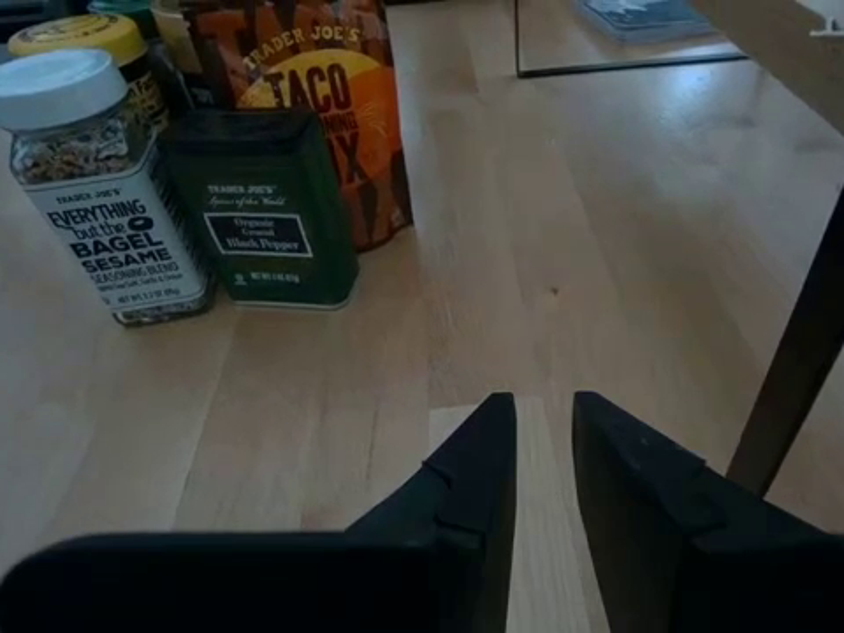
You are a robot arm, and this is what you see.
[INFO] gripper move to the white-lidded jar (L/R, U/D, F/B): 0.159 m to the left, 0.035 m up, 0.118 m forward
